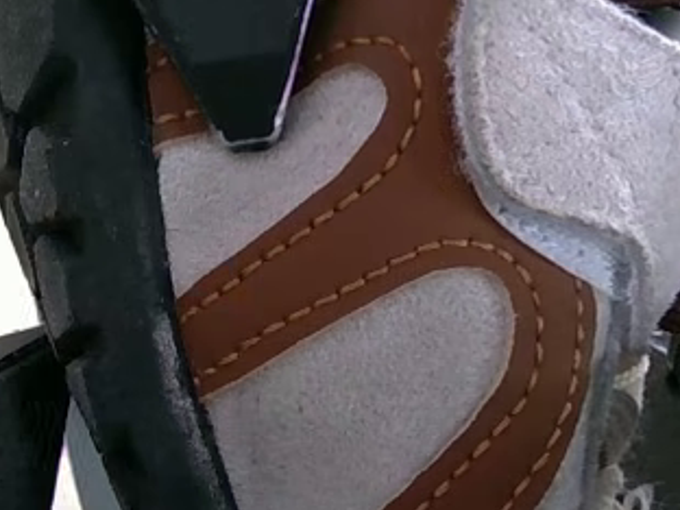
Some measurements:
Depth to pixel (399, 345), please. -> about 8 cm
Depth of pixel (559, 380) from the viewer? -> about 8 cm
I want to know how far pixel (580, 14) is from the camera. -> about 8 cm
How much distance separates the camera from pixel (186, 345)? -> about 8 cm
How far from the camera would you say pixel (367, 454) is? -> about 8 cm
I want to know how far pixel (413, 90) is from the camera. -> about 8 cm
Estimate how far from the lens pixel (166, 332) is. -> about 8 cm
